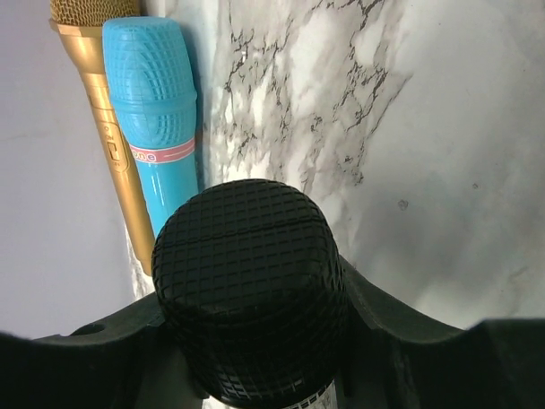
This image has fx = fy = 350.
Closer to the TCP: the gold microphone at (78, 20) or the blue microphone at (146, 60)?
The blue microphone
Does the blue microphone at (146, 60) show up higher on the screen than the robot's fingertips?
Yes
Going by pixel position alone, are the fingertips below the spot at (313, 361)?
No
